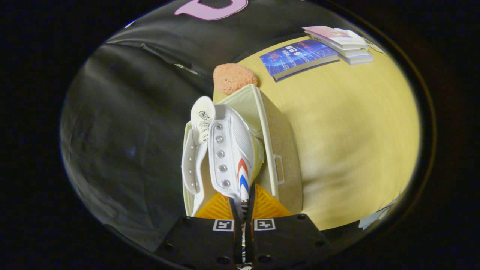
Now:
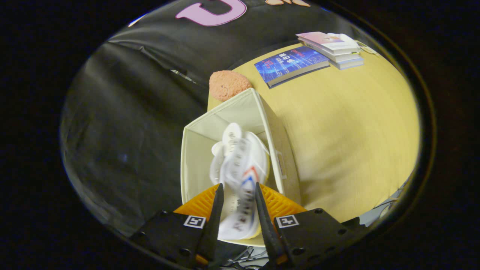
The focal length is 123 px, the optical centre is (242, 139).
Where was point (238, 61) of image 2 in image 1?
[244, 54]
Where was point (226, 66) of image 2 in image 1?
[231, 59]
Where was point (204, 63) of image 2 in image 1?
[209, 56]
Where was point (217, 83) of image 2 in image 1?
[221, 76]
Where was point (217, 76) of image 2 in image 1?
[221, 70]
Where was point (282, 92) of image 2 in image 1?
[289, 85]
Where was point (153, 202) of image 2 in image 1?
[159, 196]
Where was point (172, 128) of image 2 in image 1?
[178, 122]
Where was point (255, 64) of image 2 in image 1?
[261, 57]
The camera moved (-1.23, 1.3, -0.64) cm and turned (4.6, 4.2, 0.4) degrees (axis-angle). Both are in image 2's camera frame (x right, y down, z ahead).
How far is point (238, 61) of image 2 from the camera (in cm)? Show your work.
Match in image 1: (244, 54)
Lens distortion: too large to triangulate
Depth by eye ~ 58.2 cm
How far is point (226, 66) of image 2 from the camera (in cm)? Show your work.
Match in image 1: (231, 59)
Lens distortion: too large to triangulate
Depth by eye ~ 60.6 cm
